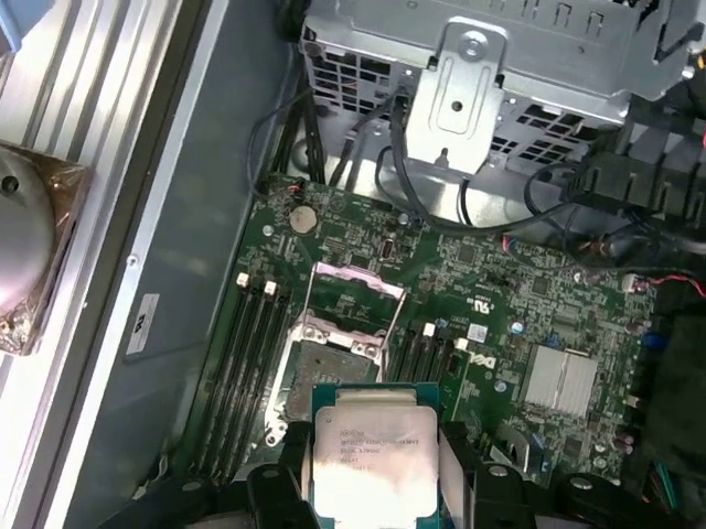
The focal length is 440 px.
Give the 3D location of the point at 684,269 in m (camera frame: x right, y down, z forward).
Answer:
(0.226, 0.000, 0.292)

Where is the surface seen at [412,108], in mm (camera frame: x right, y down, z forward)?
(35, -91, 247)

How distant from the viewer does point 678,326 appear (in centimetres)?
28.6

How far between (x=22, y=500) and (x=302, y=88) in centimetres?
28.9

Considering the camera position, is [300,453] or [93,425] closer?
[300,453]

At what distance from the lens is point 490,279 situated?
1.050ft

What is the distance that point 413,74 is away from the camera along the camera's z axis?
259mm

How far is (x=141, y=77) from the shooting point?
13.83 inches

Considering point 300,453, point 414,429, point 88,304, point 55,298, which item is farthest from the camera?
point 55,298

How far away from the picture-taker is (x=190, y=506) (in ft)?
0.314

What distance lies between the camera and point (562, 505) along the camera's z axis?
0.339ft

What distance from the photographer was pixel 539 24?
249 mm

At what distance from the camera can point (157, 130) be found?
0.178 m

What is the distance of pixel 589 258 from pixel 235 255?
0.258 meters

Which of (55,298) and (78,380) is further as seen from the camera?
(55,298)

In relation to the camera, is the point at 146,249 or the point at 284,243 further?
the point at 284,243

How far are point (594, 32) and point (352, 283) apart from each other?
8.45 inches

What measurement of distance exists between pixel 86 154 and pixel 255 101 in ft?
0.555

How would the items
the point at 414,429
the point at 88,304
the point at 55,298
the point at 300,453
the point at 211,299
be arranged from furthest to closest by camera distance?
the point at 55,298 → the point at 211,299 → the point at 88,304 → the point at 414,429 → the point at 300,453

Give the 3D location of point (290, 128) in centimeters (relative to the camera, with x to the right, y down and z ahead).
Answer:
(-4.7, -11.1, 34.3)

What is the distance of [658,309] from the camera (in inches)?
12.28

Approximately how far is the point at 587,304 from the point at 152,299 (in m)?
0.290

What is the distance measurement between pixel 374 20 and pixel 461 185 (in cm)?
13.8
